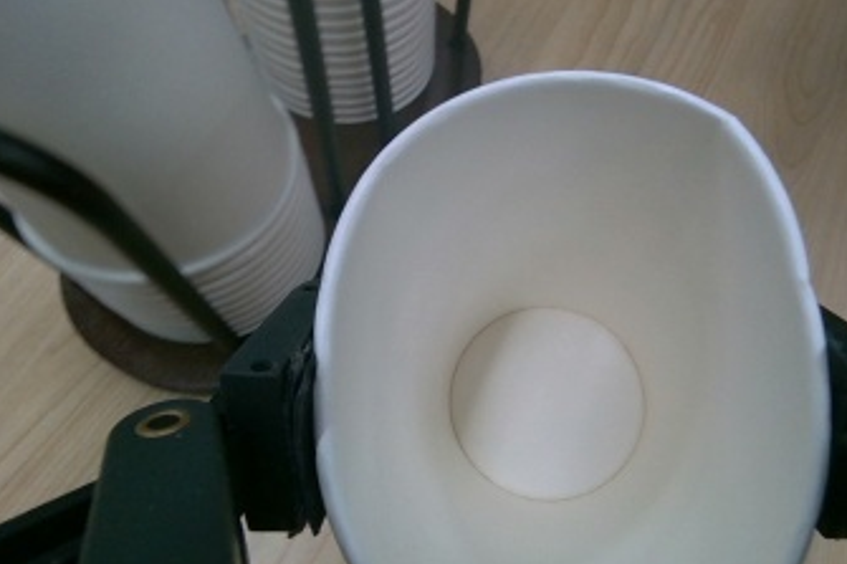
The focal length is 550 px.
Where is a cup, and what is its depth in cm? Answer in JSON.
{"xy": [554, 416], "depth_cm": 14.5}
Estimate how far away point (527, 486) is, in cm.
14.0
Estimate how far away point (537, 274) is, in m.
0.13
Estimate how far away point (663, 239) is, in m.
0.10
